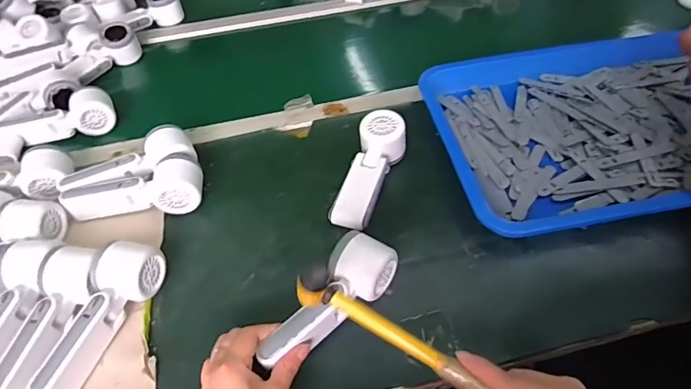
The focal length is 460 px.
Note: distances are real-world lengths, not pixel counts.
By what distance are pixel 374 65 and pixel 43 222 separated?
96.0 cm

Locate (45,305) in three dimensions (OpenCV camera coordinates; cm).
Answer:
(-29.5, 10.9, 44.8)

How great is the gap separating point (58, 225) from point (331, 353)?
1.214 ft

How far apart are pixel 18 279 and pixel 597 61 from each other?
0.822 metres

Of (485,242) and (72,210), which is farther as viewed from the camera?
(72,210)

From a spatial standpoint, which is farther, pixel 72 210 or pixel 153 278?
pixel 72 210

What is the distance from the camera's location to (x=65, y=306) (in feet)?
1.523

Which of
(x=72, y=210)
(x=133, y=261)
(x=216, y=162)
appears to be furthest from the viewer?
(x=216, y=162)

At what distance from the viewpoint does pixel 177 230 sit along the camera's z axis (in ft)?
1.833

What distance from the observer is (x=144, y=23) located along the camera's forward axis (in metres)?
0.928

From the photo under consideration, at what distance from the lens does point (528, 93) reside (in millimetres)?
687

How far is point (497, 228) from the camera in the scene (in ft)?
1.643

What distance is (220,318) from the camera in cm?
48.4

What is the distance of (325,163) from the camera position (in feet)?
2.066

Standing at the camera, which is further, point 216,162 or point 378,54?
point 378,54

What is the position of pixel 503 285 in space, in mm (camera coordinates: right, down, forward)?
(167, 96, 484)

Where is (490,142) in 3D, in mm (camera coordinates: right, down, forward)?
(190, -68, 607)

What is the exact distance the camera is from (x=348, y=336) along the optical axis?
437 millimetres

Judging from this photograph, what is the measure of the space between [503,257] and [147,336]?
1.273ft

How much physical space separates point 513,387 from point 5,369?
439mm

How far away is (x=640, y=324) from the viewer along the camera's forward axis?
439 millimetres

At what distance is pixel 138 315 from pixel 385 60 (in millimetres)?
986

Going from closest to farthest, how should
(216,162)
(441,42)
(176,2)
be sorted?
(216,162)
(176,2)
(441,42)
